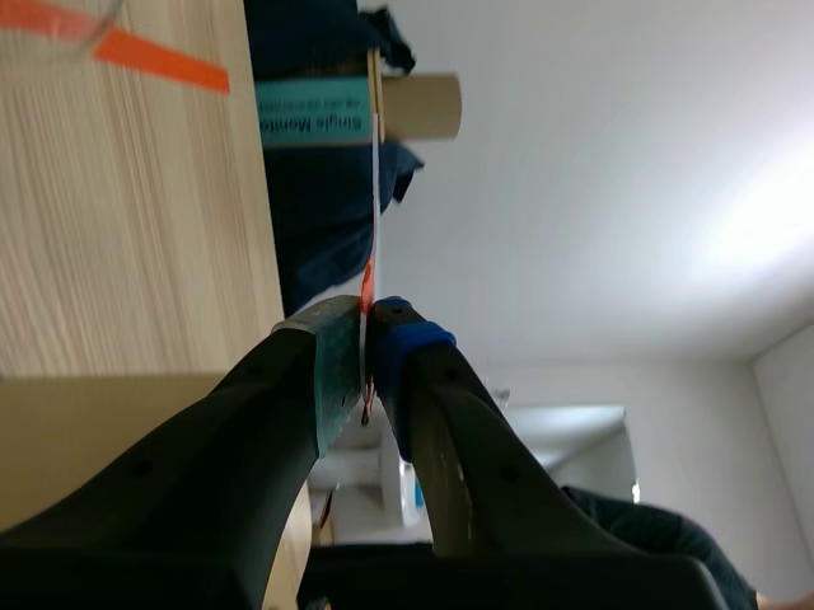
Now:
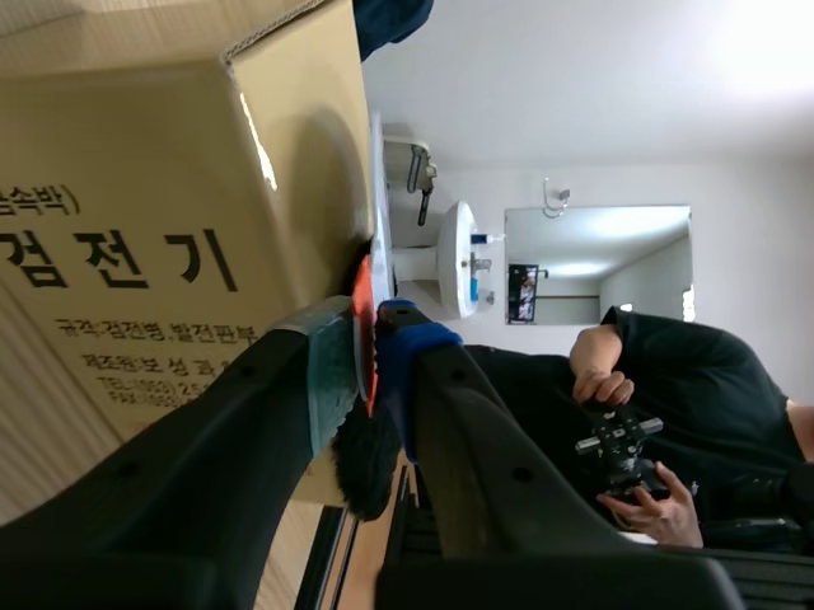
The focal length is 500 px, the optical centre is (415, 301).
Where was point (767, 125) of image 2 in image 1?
[675, 331]
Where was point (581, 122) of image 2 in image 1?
[514, 328]
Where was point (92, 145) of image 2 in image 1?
out of view
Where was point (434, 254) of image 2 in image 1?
[377, 456]
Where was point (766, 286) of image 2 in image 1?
[707, 481]
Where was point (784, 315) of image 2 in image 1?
[730, 511]
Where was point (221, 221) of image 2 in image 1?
out of view
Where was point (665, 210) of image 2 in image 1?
[601, 408]
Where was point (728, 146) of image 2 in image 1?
[646, 348]
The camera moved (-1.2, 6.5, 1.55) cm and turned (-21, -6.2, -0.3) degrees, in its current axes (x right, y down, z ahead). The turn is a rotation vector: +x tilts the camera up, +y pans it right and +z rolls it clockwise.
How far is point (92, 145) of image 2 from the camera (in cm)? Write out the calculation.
Same point in image 1: out of view, so can't triangulate
Depth ≈ 11.8 cm
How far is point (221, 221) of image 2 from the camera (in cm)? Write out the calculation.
Same point in image 1: out of view, so can't triangulate
Depth ≈ 12.7 cm
